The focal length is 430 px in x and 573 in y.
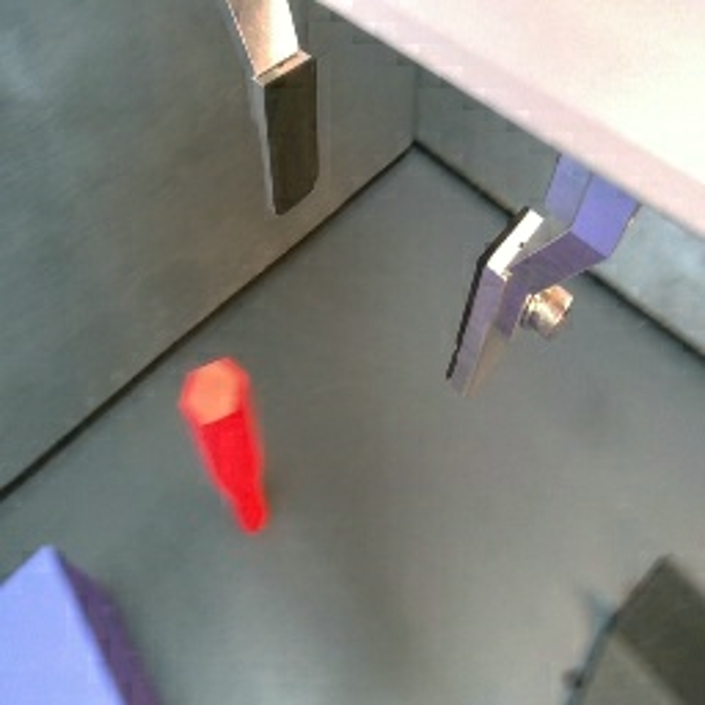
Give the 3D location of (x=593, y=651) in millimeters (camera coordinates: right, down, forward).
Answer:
(128, 114, 219)

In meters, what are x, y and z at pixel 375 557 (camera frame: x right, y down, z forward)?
(0.018, 0.084, 0.238)

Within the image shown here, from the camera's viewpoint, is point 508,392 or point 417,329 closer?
point 508,392

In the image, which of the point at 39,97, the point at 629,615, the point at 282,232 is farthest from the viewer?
the point at 282,232

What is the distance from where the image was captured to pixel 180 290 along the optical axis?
291 mm

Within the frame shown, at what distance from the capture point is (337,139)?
353 millimetres

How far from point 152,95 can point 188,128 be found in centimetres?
2.5

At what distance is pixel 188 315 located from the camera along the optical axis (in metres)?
0.295

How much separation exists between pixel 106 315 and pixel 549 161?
33.7cm

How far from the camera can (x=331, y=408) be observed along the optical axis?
28.1 cm

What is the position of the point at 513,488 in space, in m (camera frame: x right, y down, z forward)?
(0.102, 0.060, 0.258)

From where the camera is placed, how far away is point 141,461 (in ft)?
0.858

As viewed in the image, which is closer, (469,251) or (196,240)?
(196,240)

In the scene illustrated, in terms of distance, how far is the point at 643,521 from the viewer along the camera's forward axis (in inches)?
9.84

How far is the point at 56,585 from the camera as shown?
0.582 ft

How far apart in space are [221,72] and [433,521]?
26.5 centimetres

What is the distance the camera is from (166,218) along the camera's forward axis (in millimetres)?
285

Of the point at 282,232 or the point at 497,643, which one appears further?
the point at 282,232

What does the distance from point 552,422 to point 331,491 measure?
147 mm

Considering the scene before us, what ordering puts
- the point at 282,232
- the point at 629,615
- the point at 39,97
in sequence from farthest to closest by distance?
the point at 282,232, the point at 39,97, the point at 629,615

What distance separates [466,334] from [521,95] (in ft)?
0.212

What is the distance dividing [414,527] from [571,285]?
0.199 m

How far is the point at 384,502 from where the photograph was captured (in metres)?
0.252
